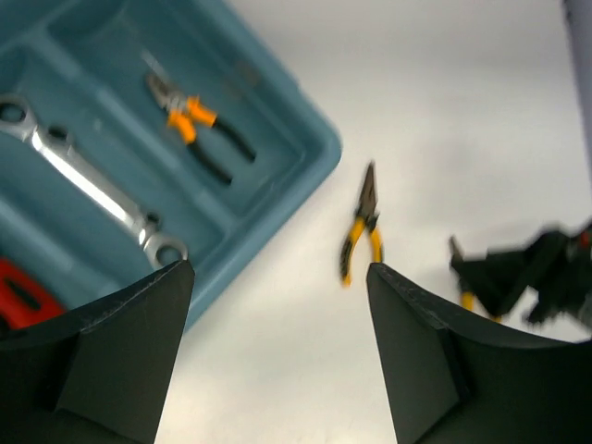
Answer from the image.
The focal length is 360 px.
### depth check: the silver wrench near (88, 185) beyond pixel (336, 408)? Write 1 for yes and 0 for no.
0

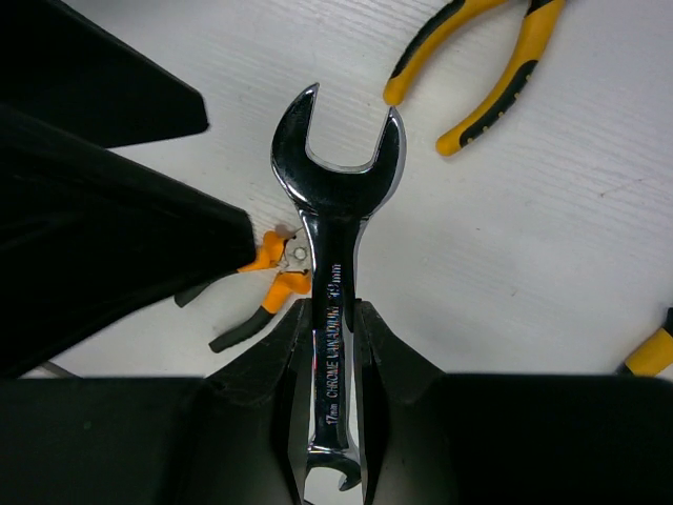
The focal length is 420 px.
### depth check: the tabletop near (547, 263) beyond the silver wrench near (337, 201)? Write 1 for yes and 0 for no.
1

